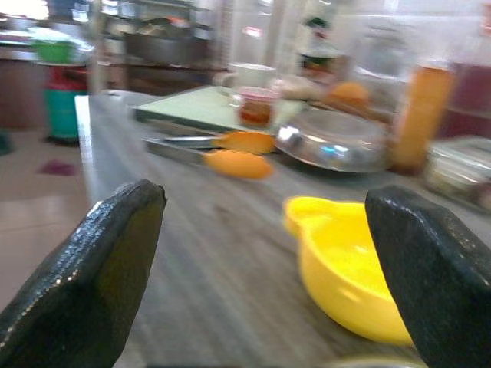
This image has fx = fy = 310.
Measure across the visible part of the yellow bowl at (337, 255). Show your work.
Real size ≈ 10.2 cm
Edge pixels: (317, 198), (366, 338)
Size in the image = √((366 - 317)² + (338 - 198)²) = 148 px
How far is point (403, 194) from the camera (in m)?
0.085
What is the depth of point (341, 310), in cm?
18.4
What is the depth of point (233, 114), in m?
0.619
